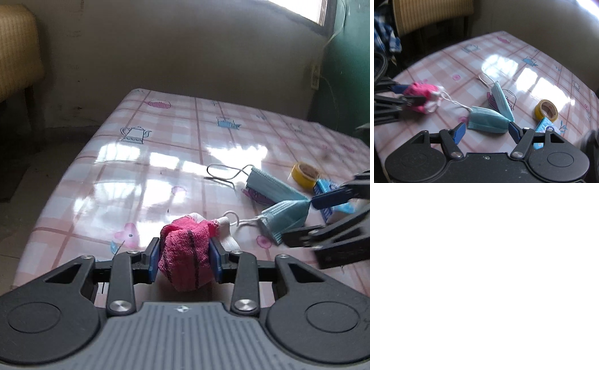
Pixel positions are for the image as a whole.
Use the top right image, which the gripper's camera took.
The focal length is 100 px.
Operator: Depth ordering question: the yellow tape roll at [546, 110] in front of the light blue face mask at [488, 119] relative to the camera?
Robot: no
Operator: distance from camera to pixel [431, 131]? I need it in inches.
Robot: The depth is 6.2 in.
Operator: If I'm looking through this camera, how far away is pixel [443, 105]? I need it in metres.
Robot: Close to 0.191 m.
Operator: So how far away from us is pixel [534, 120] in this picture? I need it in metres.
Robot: Pixel [534, 120] sits about 0.202 m away.
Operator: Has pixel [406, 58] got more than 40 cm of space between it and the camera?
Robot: yes
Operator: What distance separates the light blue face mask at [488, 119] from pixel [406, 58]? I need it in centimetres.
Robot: roughly 125.3 cm
